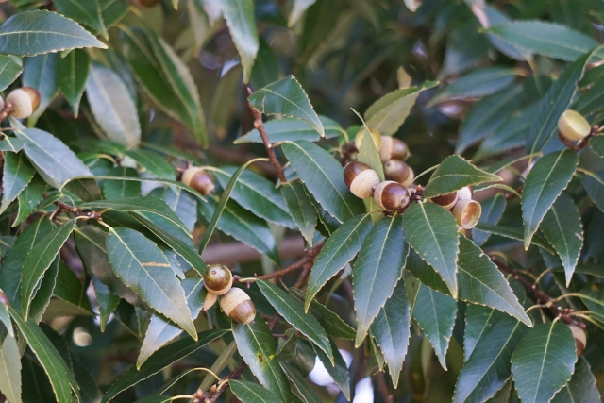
Depth to the acorn near (238, 306), please. (Unit: centimeters)
Answer:
It's 46.0 cm away.
How far are pixel (290, 90) and the brown stem near (265, 140) from each other? (Unit: centimeters)
Answer:
I get 4.0 cm.
Is the brown stem near (265, 140) more than 100 cm from where the picture was taken? (Y/N)
Answer:
N
Estimate the camera's range to the acorn cluster near (227, 294). (Unit: centimeters)
Answer:
I'd say 46.4 cm.
Does pixel (516, 31) appear deeper in the image than the green leaf near (377, 271)? (Y/N)
Answer:
Y
Is pixel (119, 4) in front of pixel (290, 90), as seen from the camera? (Y/N)
Answer:
N
What's the depth to pixel (576, 316)? (Unit: centimeters)
Answer:
51.7 cm or so.
How far is the green leaf near (377, 271) located from pixel (576, 316)? (Unit: centimeters)
Answer:
~13.9 cm
